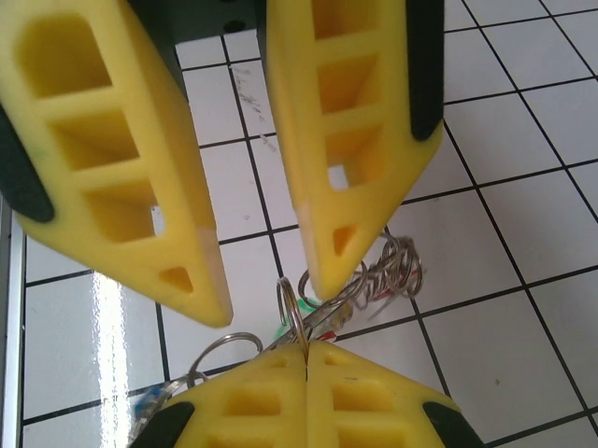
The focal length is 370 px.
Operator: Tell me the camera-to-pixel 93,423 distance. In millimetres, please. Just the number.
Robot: 256
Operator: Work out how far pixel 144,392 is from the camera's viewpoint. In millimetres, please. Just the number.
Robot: 265
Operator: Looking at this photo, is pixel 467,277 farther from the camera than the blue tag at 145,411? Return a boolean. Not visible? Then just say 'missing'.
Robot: true
